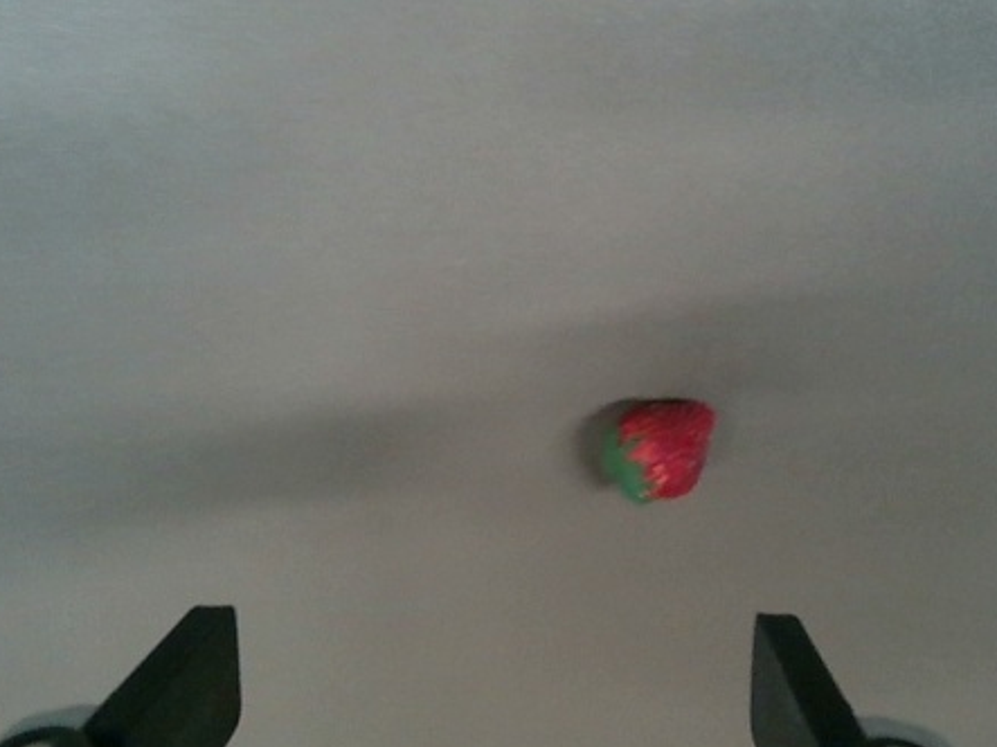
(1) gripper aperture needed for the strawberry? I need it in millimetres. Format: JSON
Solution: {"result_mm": 31}
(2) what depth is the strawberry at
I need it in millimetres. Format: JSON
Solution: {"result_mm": 264}
